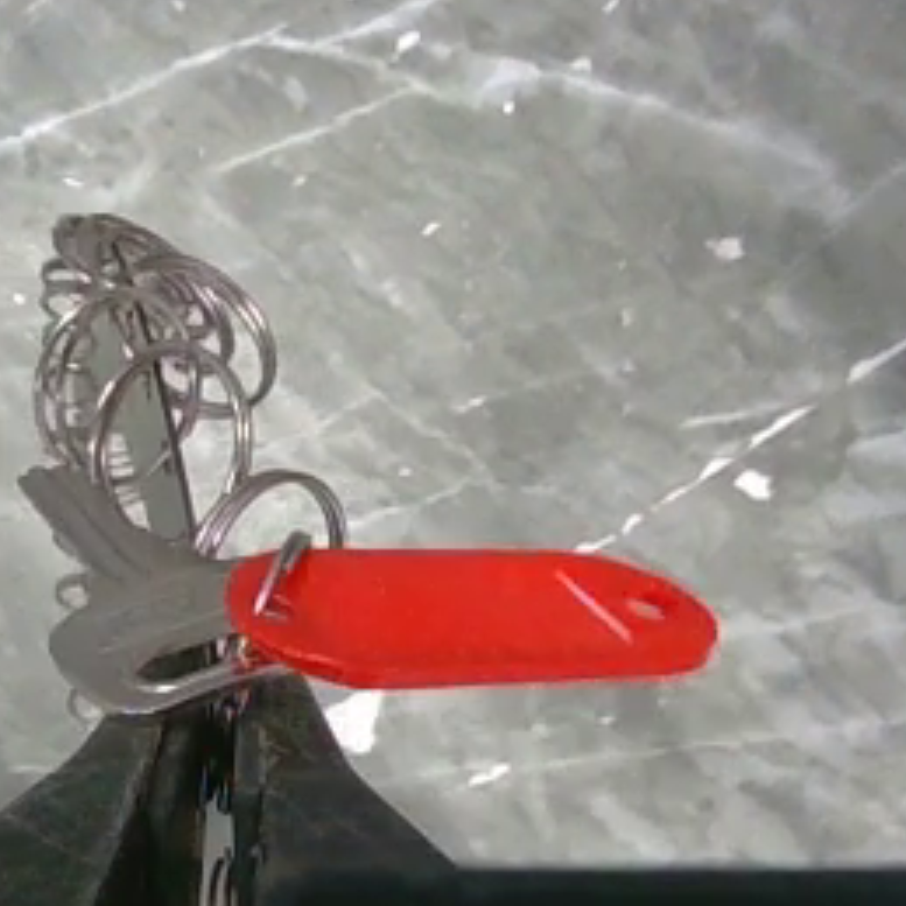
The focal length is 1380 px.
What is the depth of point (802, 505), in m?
0.343
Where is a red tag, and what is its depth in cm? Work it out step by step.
Pixel: (355, 617)
Edge pixels: (472, 550), (472, 683)
Apparent span = 683 - 550 = 133 px
Real span ≈ 1.2 cm
Distance = focal length × real span / apparent span = 1380 × 1.2 / 133 = 12.5 cm
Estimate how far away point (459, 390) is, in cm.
36.5
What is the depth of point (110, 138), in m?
0.387
